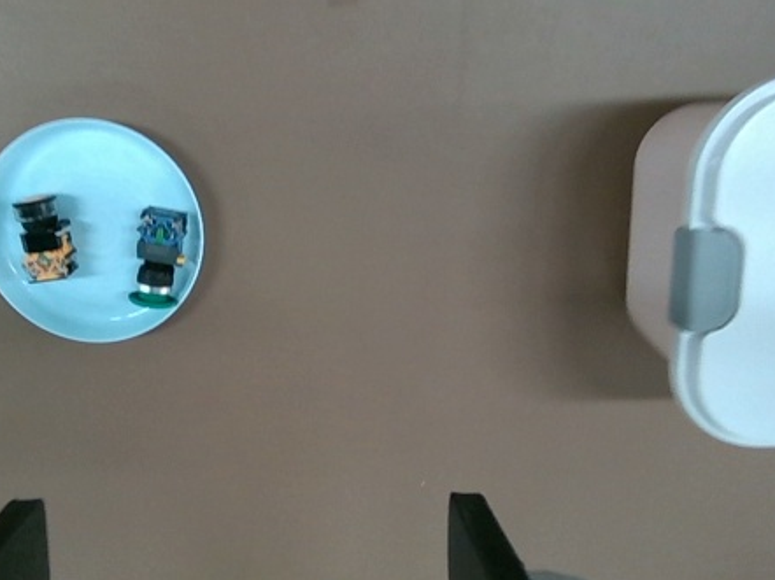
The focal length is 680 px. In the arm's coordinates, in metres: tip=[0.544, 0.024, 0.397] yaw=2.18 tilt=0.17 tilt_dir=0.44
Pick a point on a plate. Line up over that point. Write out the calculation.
Plate: at (104, 170)
Going straight down, the gripper lands at: (296, 202)
Offset right in the picture ≈ -0.156 m
Offset up in the picture ≈ 0.028 m
Picture right, in the arm's axes = (cos(yaw), sin(yaw)) = (cos(2.18), sin(2.18)) = (-0.572, 0.820)
Picture up, in the arm's axes = (-sin(yaw), cos(yaw)) = (-0.820, -0.572)
Move = offset right × picture right + offset up × picture up = -0.156 × (-0.572, 0.820) + 0.028 × (-0.820, -0.572) = (0.066, -0.144) m
Target = tip + move = (0.544, 0.024) + (0.066, -0.144) = (0.610, -0.120) m
Length of the move = √(0.066² + (-0.144)²) = 0.158 m
Already lined up (within 0.02 m)? 0.158 ≥ 0.02, so no
